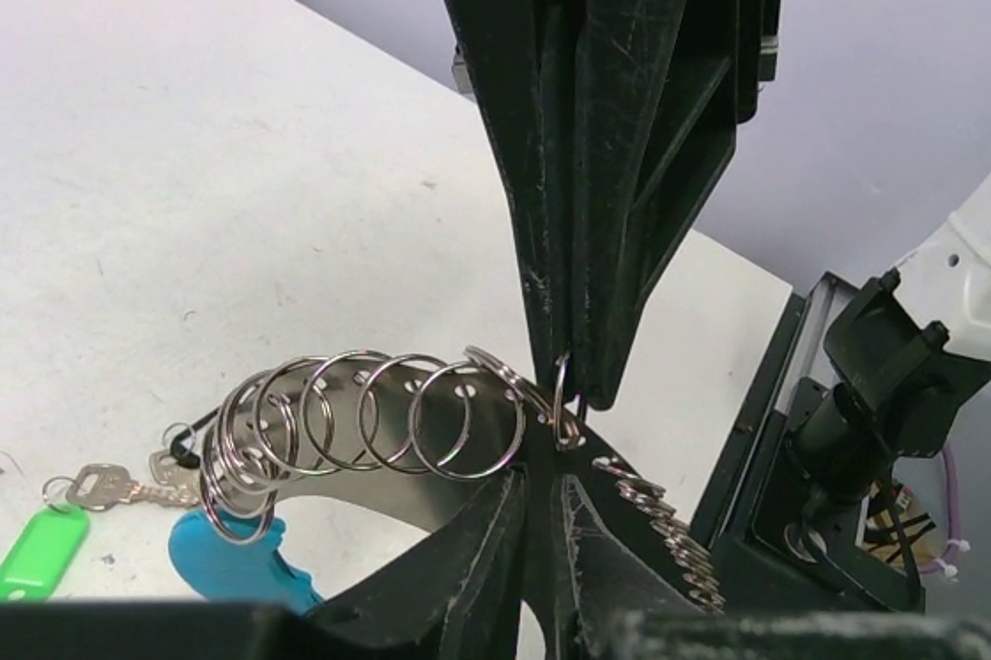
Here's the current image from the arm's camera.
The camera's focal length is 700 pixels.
Question: Would the lens need a shorter focus distance for the silver key @ x=101, y=485 than for the coil @ x=645, y=494?
Answer: no

Question: In image terms, which way, right or left, should the gripper shift to go from the coil @ x=645, y=494 over to the silver key @ x=101, y=485?
Answer: left

Question: Assuming they are the same real size, which would fill more of this camera's frame, the coil @ x=645, y=494 or the green tag @ x=36, y=565?
Answer: the coil

Question: In a mirror-image copy of this photo, is the silver key @ x=101, y=485 to the left or right of the coil @ x=645, y=494?
Answer: right

